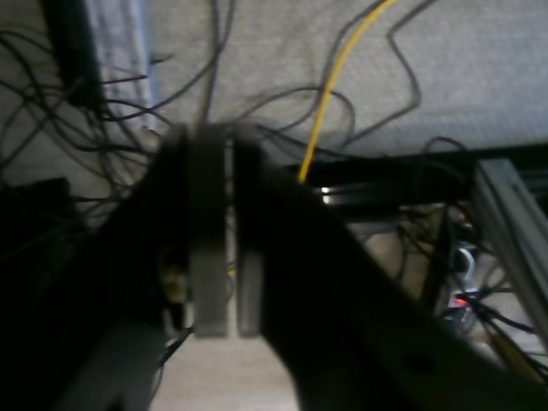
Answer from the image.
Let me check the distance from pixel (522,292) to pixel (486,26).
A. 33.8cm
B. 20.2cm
A
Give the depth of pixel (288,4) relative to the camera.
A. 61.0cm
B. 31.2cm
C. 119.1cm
A
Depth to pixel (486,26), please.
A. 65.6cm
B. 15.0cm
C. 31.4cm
A
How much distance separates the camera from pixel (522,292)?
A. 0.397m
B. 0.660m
B
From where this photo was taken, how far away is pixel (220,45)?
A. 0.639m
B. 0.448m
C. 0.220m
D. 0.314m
A
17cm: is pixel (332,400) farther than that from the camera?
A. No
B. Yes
A
